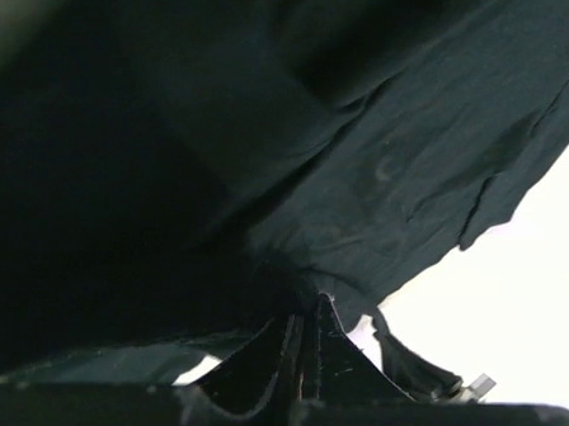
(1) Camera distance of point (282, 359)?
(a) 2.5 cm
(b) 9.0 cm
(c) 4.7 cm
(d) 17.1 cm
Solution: b
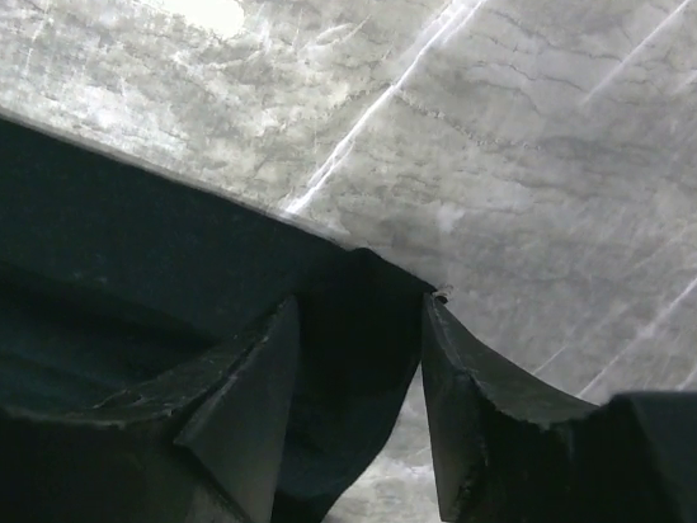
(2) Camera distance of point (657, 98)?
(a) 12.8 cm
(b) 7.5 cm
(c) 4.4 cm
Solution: a
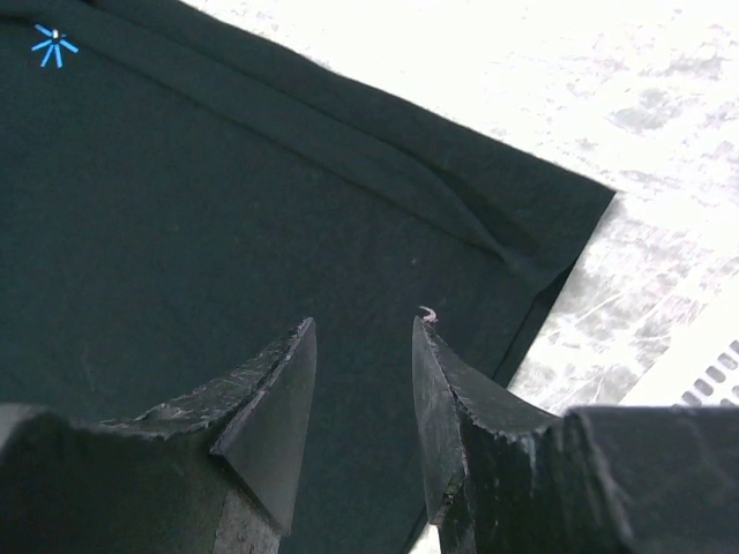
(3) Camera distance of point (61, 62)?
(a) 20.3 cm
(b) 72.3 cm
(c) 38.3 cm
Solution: c
